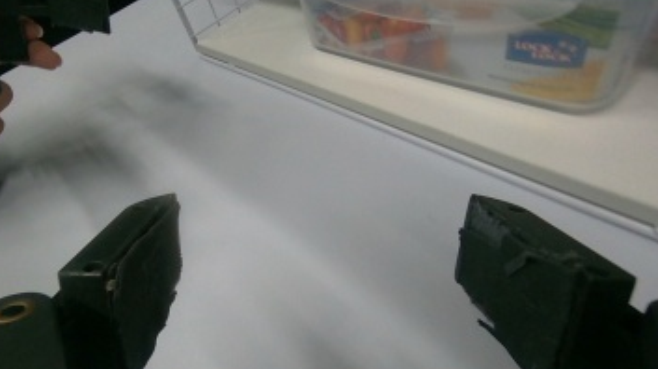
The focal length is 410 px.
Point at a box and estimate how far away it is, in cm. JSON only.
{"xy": [534, 41], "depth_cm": 17.2}
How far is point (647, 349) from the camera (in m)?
0.059
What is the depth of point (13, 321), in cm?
6.1
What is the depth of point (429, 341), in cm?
14.9
